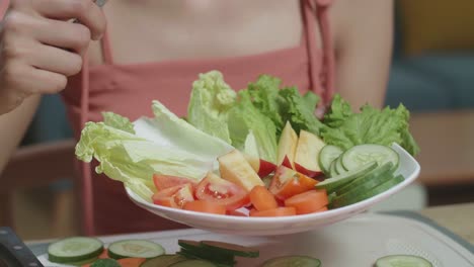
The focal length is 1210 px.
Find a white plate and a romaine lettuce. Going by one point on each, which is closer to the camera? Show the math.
White plate: at (280, 223), depth ≈ 96.8 cm
Romaine lettuce: at (211, 104), depth ≈ 115.7 cm
Depths: 96.8 < 115.7
Closer: white plate
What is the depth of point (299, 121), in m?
1.12
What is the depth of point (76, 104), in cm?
131.4
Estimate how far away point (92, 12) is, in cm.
104.2
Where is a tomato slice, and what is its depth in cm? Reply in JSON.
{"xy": [222, 192], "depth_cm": 102.0}
